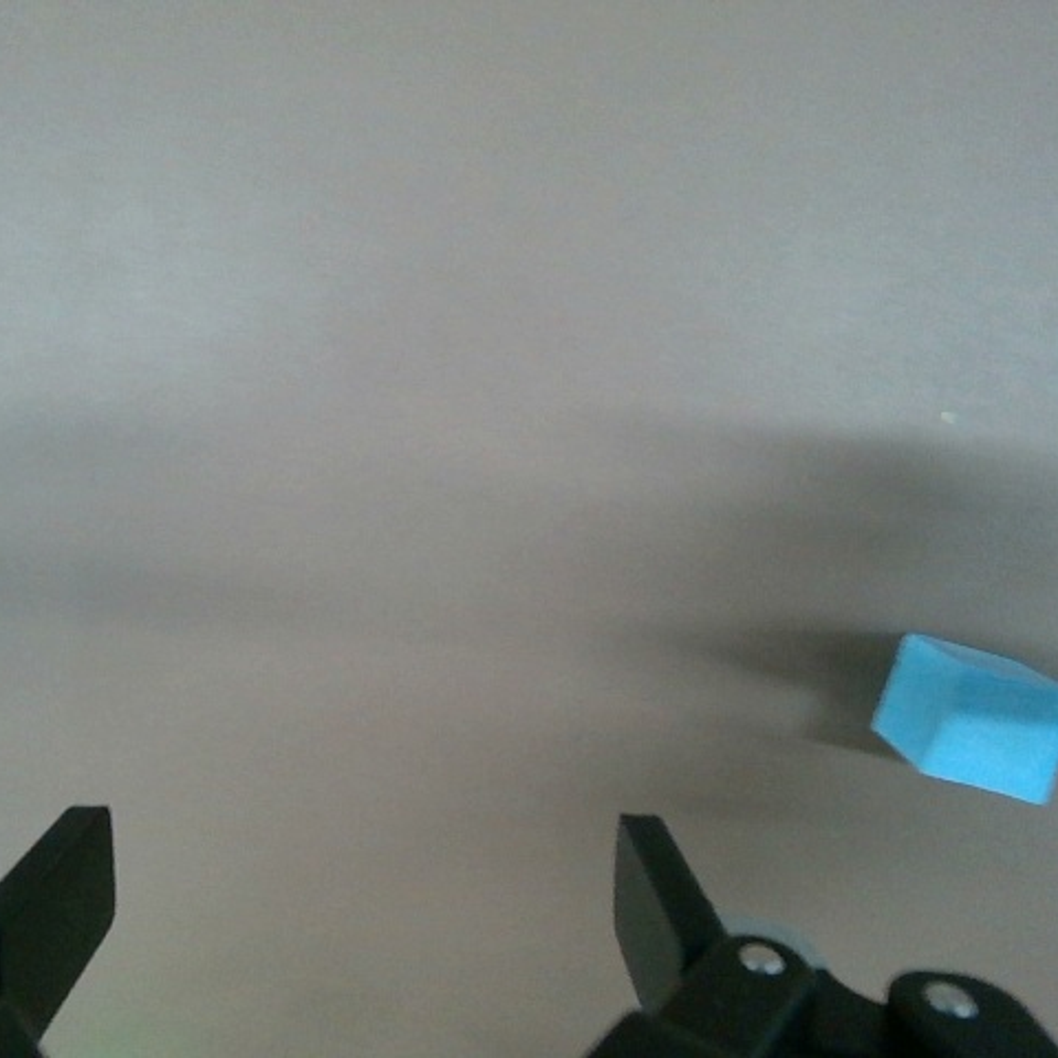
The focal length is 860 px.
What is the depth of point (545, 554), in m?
0.474
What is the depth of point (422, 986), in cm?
52.9
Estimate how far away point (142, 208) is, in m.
0.472
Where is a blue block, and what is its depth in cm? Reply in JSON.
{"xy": [968, 715], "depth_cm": 39.8}
